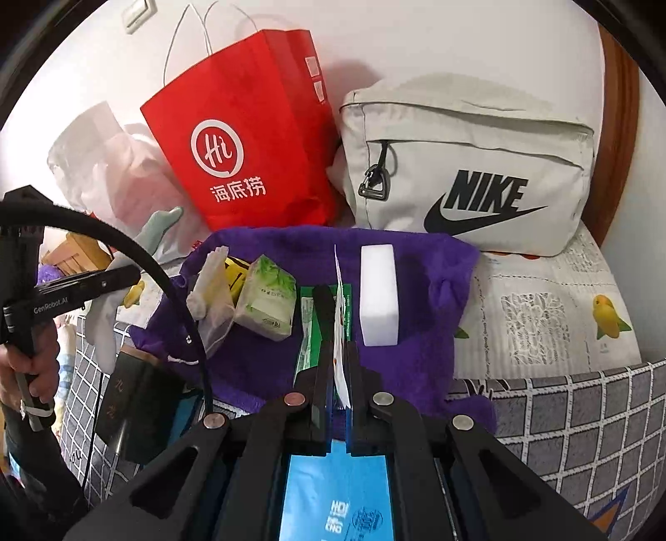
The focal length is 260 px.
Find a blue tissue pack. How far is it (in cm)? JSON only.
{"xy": [336, 496], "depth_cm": 10.8}
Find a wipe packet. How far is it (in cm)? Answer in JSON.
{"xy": [267, 301], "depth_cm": 23.2}
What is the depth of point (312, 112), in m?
0.252
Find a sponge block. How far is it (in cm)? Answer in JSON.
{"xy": [378, 311], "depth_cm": 19.0}
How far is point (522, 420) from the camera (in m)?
0.144
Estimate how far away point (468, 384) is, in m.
0.180
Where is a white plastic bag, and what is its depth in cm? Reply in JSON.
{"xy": [140, 188], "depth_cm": 29.8}
